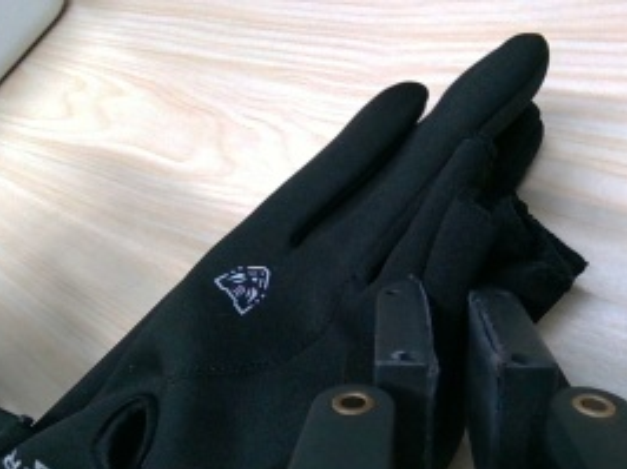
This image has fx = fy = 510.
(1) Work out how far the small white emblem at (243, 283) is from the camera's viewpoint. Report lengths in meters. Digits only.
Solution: 0.139
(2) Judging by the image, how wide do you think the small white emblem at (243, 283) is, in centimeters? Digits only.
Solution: 1.1
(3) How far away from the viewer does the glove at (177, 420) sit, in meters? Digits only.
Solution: 0.122
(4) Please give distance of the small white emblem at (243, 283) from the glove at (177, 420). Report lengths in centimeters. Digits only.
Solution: 3.9
